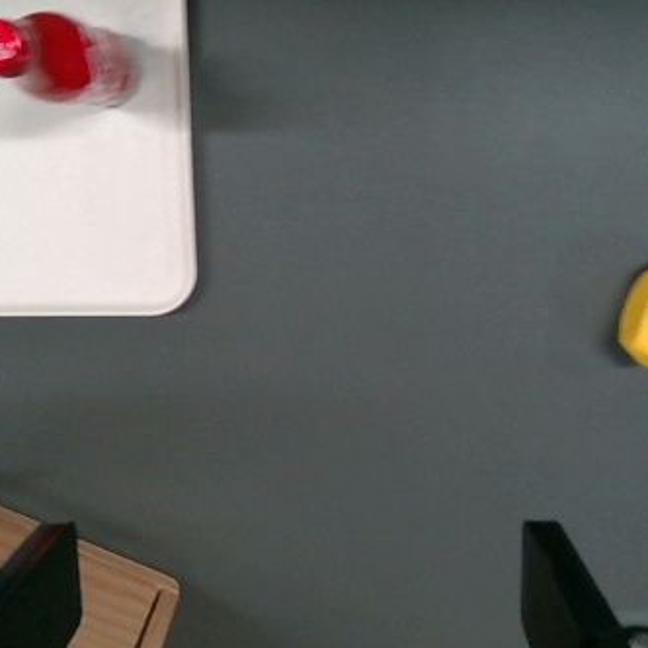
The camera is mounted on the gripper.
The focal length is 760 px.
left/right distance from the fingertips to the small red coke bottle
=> 13.8 centimeters to the left
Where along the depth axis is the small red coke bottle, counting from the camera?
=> 39.8 centimeters
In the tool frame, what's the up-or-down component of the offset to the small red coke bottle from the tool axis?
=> 13.6 centimeters up
